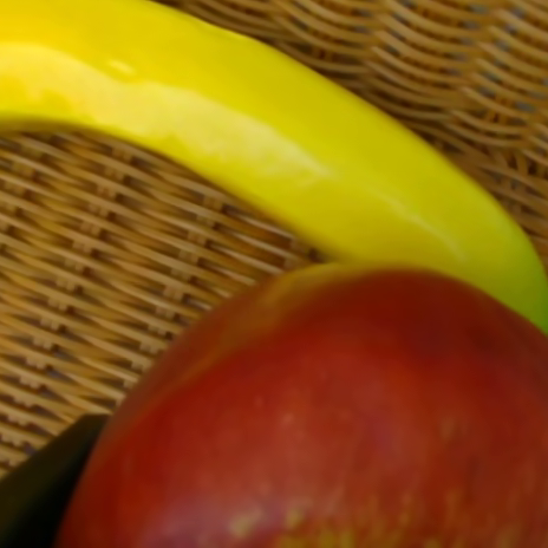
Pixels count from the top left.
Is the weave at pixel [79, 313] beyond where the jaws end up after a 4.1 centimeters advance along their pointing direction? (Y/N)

Y

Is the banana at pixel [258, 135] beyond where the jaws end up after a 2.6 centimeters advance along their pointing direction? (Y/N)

Y

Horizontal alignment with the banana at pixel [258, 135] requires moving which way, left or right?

left

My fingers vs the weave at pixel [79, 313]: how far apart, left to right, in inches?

2.6 inches left

